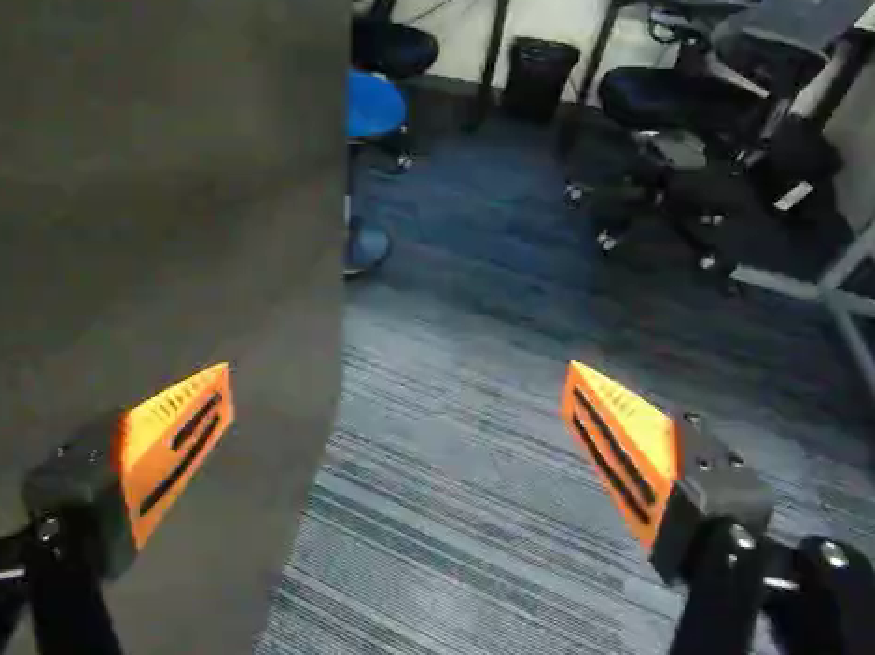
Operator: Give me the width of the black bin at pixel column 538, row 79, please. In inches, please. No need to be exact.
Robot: approx. 12 inches
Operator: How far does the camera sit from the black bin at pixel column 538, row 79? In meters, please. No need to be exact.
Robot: approx. 2.48 meters
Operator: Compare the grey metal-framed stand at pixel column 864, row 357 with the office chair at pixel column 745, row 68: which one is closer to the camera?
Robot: the grey metal-framed stand
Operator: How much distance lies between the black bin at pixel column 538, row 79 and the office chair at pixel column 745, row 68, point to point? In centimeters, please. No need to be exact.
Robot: approx. 117 centimeters
